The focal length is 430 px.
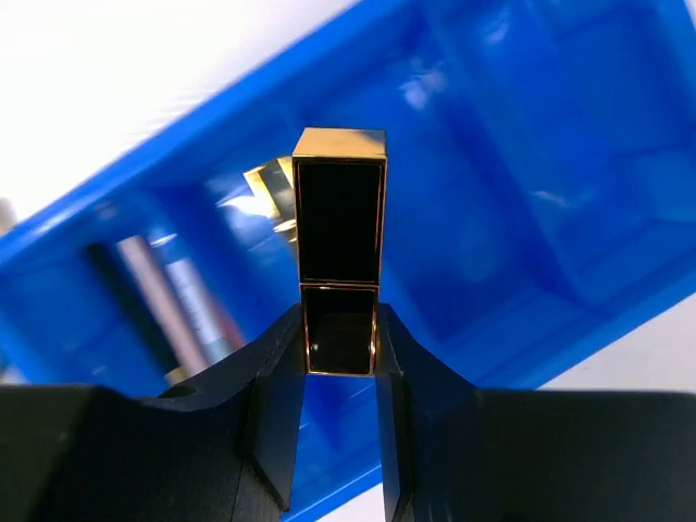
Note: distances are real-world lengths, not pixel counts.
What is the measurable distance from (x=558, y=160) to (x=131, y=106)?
27.0 centimetres

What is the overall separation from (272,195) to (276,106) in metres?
0.052

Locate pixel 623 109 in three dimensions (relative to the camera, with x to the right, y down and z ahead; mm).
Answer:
(152, -85, 242)

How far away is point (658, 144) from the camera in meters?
0.234

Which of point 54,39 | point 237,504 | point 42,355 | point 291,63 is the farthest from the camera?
point 54,39

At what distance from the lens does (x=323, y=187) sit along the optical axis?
0.363 feet

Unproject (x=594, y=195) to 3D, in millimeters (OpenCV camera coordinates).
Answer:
(157, -41, 280)

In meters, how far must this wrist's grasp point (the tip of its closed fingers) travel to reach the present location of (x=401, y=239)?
0.136

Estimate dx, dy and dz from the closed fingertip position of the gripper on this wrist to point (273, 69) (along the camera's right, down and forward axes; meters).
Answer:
(-0.030, -0.099, 0.031)

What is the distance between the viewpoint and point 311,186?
4.36 inches

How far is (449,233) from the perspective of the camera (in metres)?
0.278

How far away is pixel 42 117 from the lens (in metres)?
0.255

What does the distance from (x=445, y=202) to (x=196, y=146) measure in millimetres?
153

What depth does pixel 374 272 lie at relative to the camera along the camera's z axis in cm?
12.5

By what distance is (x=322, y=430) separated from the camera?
0.255 metres

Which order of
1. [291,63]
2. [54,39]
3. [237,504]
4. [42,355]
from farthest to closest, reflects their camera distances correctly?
[54,39] → [42,355] → [291,63] → [237,504]

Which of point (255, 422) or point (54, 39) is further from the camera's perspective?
point (54, 39)

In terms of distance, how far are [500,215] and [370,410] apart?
148 millimetres

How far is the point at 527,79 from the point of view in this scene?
264 mm

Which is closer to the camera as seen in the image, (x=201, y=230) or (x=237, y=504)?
(x=237, y=504)

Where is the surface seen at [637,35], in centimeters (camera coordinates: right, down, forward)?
(14.1, -11.2, 21.2)

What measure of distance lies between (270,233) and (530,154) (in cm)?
17.4

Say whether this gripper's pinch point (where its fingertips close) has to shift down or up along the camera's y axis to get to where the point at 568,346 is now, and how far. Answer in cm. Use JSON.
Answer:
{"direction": "down", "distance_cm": 2.5}

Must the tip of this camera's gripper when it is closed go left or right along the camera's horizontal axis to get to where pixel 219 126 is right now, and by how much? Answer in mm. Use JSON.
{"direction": "left", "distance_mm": 56}

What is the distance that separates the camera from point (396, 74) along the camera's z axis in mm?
259

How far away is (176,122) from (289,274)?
12.1cm
